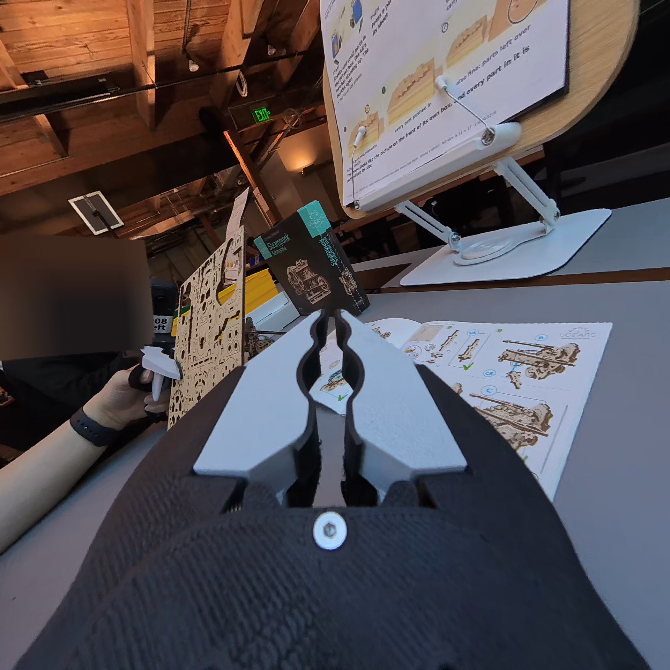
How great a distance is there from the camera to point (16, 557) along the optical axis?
30.3cm

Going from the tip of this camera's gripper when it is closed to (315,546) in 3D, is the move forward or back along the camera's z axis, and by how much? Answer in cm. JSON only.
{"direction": "back", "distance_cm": 10.4}

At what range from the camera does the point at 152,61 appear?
10.317ft

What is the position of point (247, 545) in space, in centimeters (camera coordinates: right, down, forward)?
(-1.5, 3.6, 4.8)

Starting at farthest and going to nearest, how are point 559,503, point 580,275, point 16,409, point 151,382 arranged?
1. point 16,409
2. point 151,382
3. point 580,275
4. point 559,503

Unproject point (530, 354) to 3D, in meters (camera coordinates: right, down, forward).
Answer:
(0.140, 0.014, 0.201)

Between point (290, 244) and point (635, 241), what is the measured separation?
1.283 ft

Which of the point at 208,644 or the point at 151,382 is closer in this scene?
the point at 208,644

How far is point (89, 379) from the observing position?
979 millimetres

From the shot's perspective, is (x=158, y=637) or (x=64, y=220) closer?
(x=158, y=637)

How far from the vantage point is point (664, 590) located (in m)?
0.09

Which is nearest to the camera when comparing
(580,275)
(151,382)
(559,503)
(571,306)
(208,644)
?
(208,644)

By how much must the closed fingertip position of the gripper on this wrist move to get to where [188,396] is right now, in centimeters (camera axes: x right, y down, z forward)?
(-14.8, 7.7, 13.5)

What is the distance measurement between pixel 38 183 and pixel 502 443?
5.87 metres

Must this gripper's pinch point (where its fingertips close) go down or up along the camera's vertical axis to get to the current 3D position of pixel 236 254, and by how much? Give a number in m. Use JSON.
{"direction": "up", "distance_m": 0.060}

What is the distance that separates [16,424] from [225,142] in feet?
17.77

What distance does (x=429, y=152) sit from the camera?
0.960 ft

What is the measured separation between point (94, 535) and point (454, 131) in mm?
515

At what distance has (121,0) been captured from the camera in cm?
270.4

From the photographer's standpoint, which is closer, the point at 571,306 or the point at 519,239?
the point at 571,306

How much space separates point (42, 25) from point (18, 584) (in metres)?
4.49

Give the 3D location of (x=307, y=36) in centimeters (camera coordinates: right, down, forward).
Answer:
(-40.8, -444.4, 419.0)

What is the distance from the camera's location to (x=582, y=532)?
4.39 inches

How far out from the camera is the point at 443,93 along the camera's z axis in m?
0.27

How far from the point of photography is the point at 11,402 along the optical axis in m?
1.14

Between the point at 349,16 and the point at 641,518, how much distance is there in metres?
0.52

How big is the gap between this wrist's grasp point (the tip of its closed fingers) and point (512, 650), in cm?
13.0
